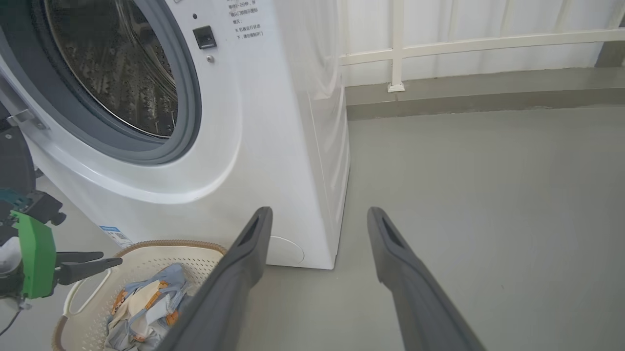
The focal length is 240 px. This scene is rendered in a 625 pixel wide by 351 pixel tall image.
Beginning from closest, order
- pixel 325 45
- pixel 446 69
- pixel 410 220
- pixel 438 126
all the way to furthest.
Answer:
pixel 325 45 → pixel 410 220 → pixel 438 126 → pixel 446 69

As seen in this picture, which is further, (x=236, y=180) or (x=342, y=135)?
(x=342, y=135)

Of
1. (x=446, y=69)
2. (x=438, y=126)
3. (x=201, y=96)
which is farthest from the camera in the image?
(x=446, y=69)

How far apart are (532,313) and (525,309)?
0.011 m

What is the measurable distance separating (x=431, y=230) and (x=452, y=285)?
13.1 cm

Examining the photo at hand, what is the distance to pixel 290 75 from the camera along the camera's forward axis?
259 mm

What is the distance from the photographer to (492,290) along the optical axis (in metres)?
0.420

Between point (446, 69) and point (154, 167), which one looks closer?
point (154, 167)

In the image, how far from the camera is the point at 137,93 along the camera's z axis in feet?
2.071

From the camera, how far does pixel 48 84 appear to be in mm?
379

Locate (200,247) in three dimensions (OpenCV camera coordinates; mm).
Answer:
(-220, 146, 473)

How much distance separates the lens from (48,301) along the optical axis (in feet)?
1.941

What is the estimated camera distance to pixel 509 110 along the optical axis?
2.819 feet

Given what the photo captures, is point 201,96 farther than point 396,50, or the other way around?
point 396,50

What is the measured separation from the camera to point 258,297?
50.0cm

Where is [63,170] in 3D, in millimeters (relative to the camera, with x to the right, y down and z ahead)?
(-495, -7, 455)

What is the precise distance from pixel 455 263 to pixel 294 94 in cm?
45.6

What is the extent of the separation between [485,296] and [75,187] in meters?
0.831

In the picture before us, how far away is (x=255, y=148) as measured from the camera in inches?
12.95

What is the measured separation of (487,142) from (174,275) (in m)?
0.932

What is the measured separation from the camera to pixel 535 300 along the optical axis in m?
0.394

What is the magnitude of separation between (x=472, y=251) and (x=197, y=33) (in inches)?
23.68

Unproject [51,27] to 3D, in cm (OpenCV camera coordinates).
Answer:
(-44.0, -24.7, 37.2)
